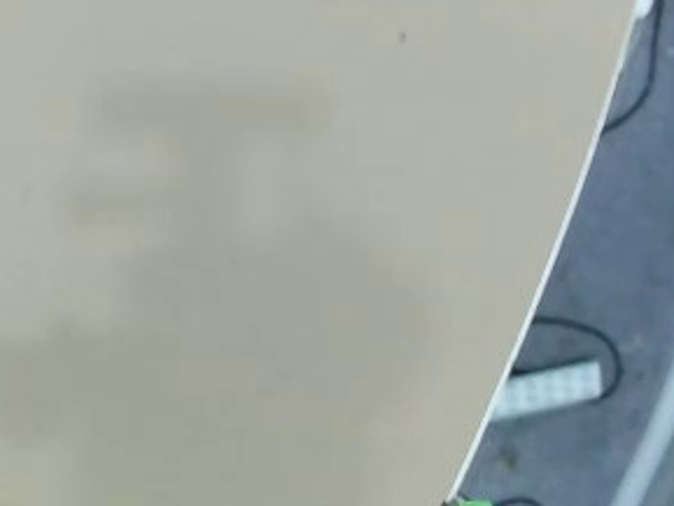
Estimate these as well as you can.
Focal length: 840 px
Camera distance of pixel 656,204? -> 133.7 centimeters
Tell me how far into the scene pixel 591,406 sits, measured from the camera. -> 134.9 centimeters
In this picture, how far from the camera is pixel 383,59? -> 32.9 centimeters
